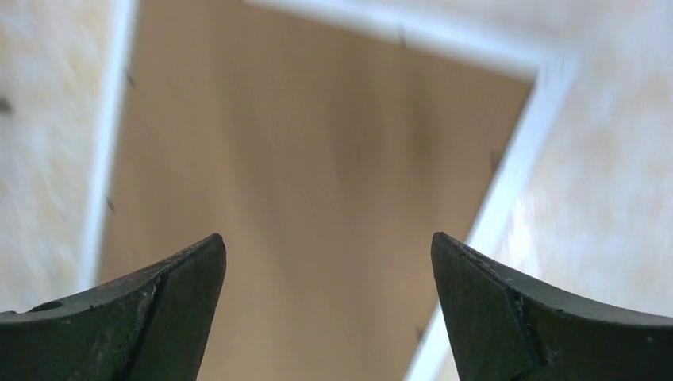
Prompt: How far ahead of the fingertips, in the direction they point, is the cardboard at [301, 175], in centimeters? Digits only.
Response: 11.7

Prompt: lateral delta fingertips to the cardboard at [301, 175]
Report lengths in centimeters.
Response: 2.5 to the left

